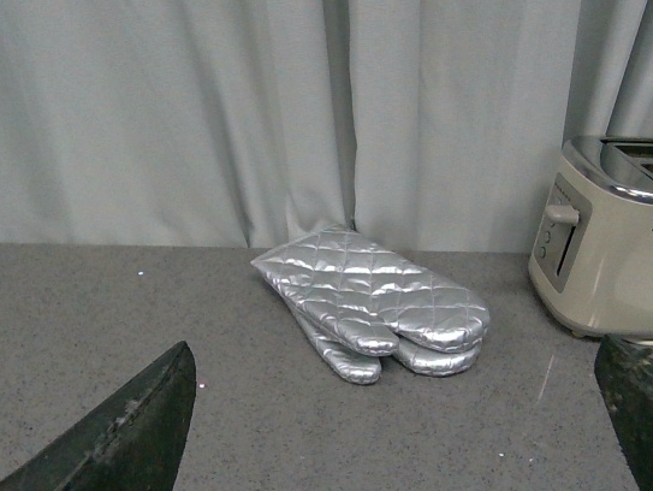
Question: Distance from camera: which is greater, the spot at pixel column 5, row 467 or the spot at pixel column 328, row 181? Format: JSON
Answer: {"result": "spot at pixel column 328, row 181"}

Question: Say which is nearer to the lens: the spot at pixel column 469, row 490 or the spot at pixel column 337, row 201. Format: JSON
Answer: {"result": "spot at pixel column 469, row 490"}

Question: what depth is the spot at pixel column 354, row 265 at
I need it in mm. Format: JSON
Answer: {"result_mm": 595}

Question: How far is the spot at pixel column 339, row 76 from me, looking through this camera in mm? Format: JSON
Answer: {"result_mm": 582}

